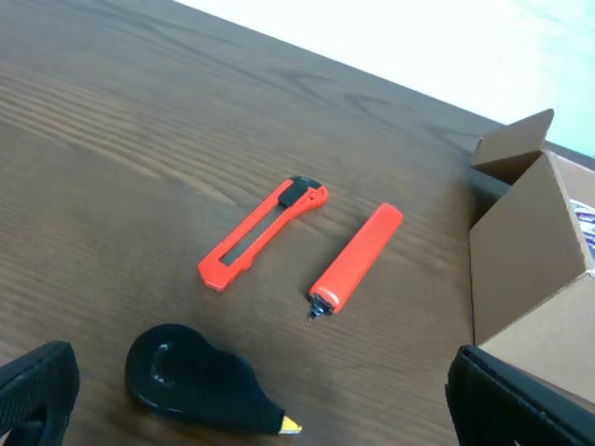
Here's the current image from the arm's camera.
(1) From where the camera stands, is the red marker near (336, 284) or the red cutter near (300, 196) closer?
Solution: The red marker is closer.
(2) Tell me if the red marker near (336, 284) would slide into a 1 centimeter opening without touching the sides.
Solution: nope
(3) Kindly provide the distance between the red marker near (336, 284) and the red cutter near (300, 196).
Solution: Roughly 9.4 centimeters in a straight line.
